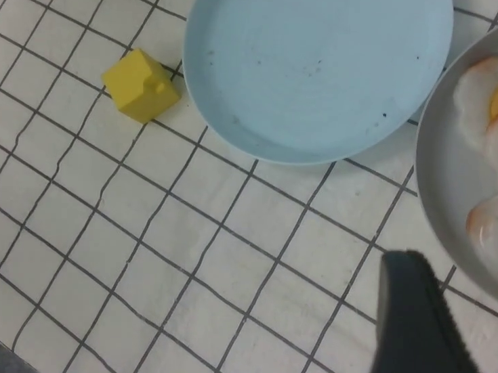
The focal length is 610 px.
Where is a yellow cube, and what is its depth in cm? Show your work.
Location: (138, 84)
Edges: (119, 60), (159, 114)
Span in the image = sqrt((159 - 119)^2 + (114 - 60)^2) = 67 px
Real span: about 4.8 cm
Distance from the camera = focal length * real span / span in the image = 610 * 4.8 / 67 = 43.7 cm
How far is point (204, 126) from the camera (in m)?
0.444
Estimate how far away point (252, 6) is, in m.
0.455
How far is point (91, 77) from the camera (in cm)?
49.1
